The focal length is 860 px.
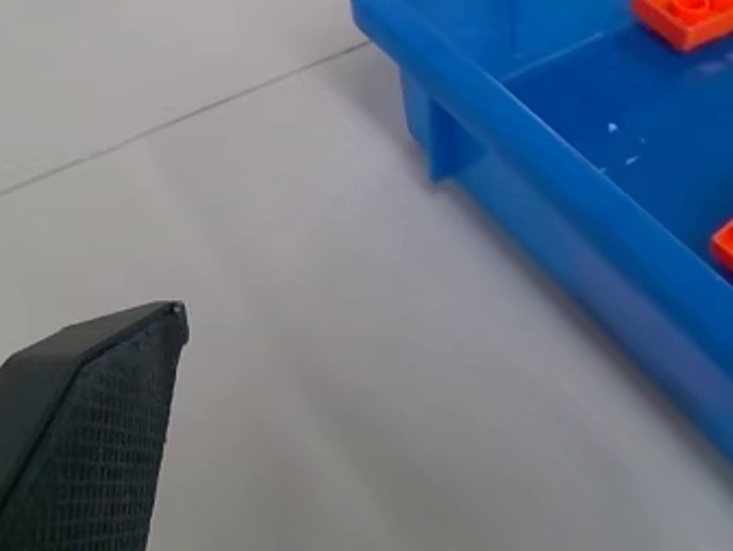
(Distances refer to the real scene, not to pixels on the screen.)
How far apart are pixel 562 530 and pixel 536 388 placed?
3.8cm

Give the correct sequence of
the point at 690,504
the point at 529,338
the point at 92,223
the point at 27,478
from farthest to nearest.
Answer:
the point at 92,223
the point at 529,338
the point at 690,504
the point at 27,478

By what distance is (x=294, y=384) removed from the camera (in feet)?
0.747

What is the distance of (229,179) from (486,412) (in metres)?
0.117

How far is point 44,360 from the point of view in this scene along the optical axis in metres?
0.077

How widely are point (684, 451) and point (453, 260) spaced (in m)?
0.083

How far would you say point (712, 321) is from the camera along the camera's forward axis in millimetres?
159

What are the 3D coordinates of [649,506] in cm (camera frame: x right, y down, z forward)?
(6.7, 5.4, 19.8)

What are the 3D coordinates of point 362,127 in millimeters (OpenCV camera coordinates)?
(-1, -50, 287)

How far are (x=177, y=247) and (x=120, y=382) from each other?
0.603ft

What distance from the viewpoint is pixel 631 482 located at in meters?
0.202

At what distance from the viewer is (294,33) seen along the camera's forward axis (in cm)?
32.2

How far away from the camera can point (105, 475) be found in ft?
0.254

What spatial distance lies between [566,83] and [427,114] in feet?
0.244

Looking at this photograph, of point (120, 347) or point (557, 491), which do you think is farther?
point (557, 491)

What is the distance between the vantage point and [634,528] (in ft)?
0.641

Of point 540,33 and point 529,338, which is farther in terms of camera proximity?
point 540,33

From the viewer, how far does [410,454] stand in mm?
213

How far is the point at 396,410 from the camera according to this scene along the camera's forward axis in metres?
0.221

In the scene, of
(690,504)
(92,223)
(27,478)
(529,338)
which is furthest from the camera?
(92,223)

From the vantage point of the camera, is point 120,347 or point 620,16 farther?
point 620,16

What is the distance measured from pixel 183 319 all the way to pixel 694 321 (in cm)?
10.4

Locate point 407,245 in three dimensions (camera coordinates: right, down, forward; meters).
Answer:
(0.013, -0.009, 0.254)
